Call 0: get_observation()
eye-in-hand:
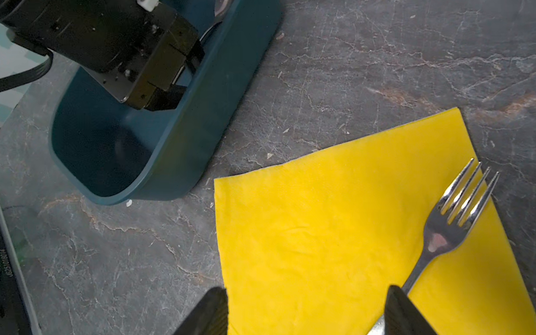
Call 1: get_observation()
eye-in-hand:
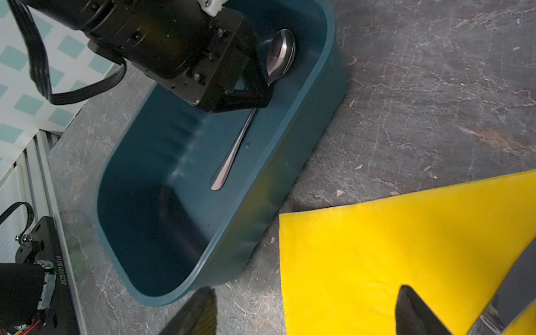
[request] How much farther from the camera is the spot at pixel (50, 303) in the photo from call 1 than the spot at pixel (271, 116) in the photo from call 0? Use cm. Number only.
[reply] 12.3
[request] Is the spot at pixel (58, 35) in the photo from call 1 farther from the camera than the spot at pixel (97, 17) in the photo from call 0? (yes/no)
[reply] yes
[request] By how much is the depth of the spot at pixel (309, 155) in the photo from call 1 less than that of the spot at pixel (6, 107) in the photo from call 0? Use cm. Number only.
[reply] 33.7
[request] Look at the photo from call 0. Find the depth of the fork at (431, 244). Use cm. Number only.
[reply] 17.4
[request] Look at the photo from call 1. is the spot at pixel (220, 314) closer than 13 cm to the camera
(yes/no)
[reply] no
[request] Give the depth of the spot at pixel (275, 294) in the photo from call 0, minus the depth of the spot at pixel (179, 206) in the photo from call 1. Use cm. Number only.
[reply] -10.4
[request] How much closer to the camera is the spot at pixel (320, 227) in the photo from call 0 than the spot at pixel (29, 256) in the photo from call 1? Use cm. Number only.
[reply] 22.1
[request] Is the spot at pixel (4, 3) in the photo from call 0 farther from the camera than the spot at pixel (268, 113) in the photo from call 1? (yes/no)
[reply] no
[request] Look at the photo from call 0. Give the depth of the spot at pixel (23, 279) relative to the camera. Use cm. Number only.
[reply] 38.6
